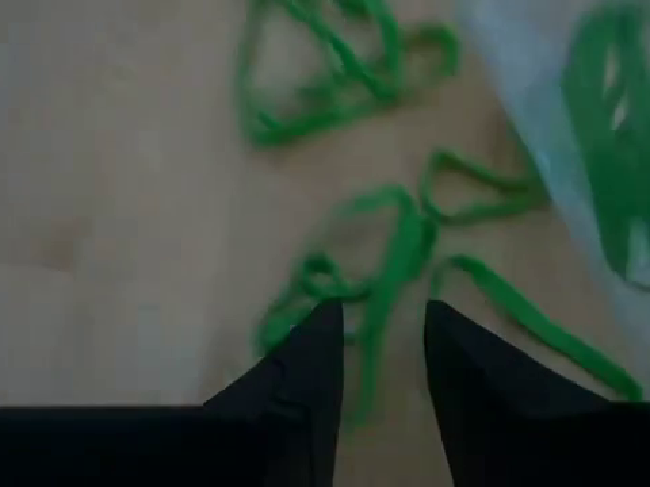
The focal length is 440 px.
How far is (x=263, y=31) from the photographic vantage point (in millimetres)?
167

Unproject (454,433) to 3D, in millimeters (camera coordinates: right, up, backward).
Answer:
(24, -36, -82)

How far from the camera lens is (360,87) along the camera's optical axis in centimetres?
15.8

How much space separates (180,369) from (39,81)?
0.383 feet

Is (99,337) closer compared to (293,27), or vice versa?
(99,337)

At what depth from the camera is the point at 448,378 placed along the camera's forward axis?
0.270ft

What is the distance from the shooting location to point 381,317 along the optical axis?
0.128 m

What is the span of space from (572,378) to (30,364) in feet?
0.508

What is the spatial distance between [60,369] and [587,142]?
0.183 meters

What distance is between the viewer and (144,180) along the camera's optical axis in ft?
0.477

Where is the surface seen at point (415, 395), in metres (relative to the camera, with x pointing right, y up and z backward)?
(0.025, -0.043, -0.123)

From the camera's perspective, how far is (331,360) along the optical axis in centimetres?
8.3

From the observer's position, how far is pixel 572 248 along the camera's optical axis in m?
0.138

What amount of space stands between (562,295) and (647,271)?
3.0 centimetres

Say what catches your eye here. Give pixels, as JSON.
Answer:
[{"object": "loose green band", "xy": [401, 257]}]

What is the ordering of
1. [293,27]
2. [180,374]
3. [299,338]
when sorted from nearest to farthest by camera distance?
[299,338] < [180,374] < [293,27]

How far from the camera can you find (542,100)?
0.157m

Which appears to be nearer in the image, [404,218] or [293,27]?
[404,218]
